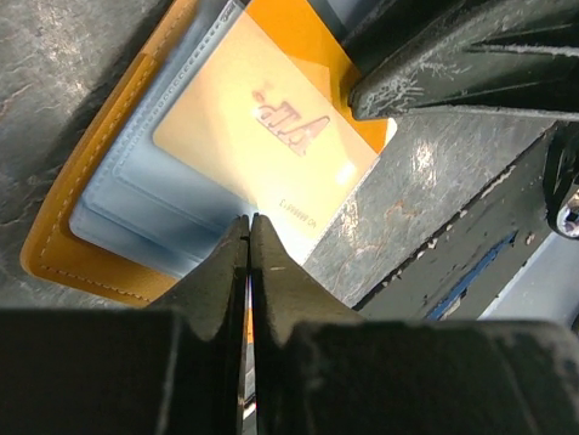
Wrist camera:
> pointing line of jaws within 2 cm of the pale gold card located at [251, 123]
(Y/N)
N
